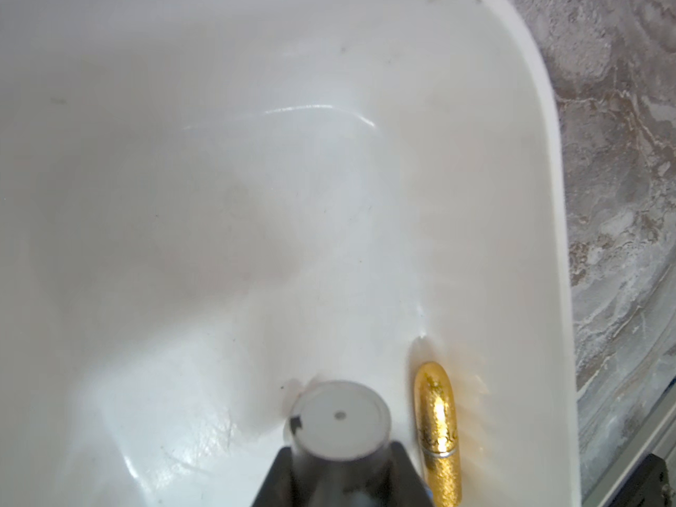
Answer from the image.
[INFO] nearer item, the point at (597, 84) vs the point at (248, 488): the point at (248, 488)
[INFO] real distance the point at (597, 84) to the point at (634, 277): 5.5 inches
[INFO] d(the point at (219, 194), the point at (26, 332)): 2.6 inches
[INFO] distance from the point at (213, 407) to the point at (373, 285): 3.1 inches
[INFO] the point at (373, 285) observed depth: 6.1 inches
[INFO] the point at (634, 277) compared to the point at (213, 407), nearer: the point at (213, 407)
[INFO] the point at (219, 194) distance from viewpoint: 4.8 inches
[INFO] depth to the point at (26, 332): 4.0 inches
